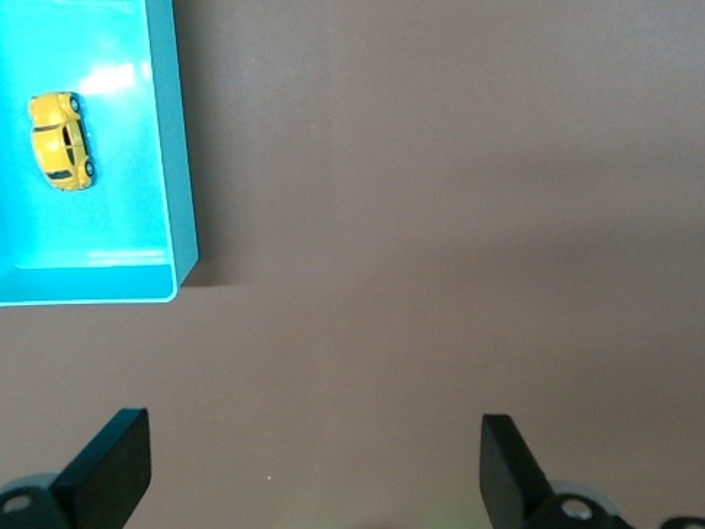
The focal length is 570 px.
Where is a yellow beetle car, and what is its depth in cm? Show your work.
Pixel: (58, 138)
Opposite edges: (49, 92), (70, 189)
Apparent size = √((70 - 49)² + (189 - 92)²) = 99 px
Real size ≈ 10.2 cm
Depth = focal length × real size / apparent size = 570 × 10.2 / 99 = 58.7 cm
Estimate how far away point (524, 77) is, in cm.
58.3
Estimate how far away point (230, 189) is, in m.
0.623
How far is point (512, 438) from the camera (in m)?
0.135
